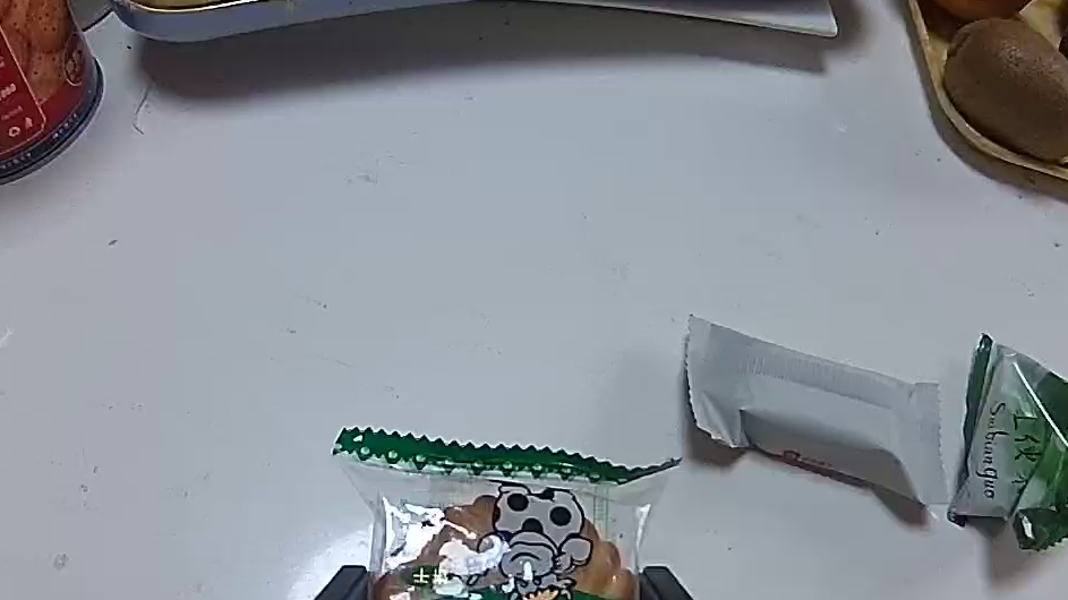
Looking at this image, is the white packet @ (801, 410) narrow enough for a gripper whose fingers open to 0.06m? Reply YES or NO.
YES

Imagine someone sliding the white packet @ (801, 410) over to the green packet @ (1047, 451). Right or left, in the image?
right

